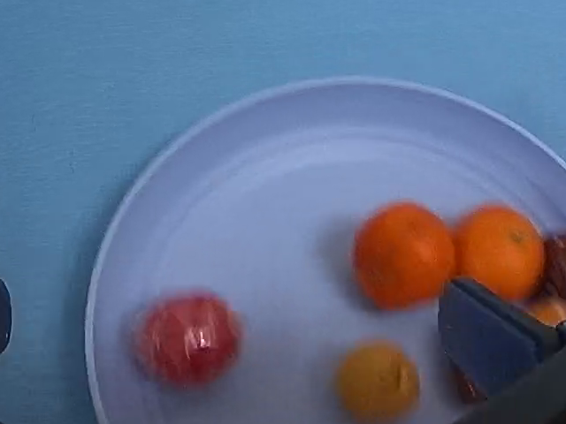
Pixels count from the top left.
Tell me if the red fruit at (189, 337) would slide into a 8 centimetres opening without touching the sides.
yes

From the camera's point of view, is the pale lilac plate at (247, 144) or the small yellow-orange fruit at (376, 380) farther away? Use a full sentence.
Out of the small yellow-orange fruit at (376, 380) and the pale lilac plate at (247, 144), the one further from the camera is the pale lilac plate.

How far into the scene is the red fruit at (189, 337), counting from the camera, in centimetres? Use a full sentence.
The picture puts the red fruit at (189, 337) at a depth of 18.8 centimetres.

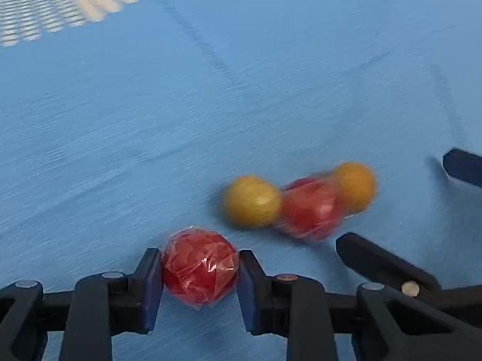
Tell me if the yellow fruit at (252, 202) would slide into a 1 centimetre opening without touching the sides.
no

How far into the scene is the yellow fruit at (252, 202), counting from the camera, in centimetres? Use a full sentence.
The picture puts the yellow fruit at (252, 202) at a depth of 17.1 centimetres.

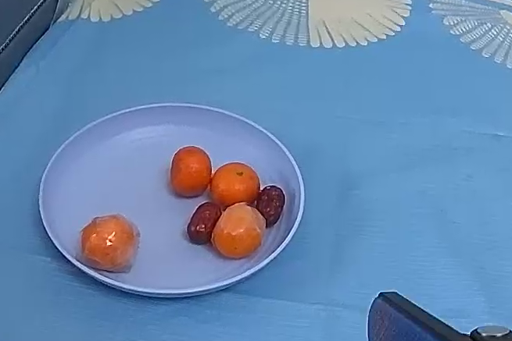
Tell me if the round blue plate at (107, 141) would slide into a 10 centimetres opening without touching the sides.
no

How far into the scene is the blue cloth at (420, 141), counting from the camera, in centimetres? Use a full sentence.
The picture puts the blue cloth at (420, 141) at a depth of 49.9 centimetres.

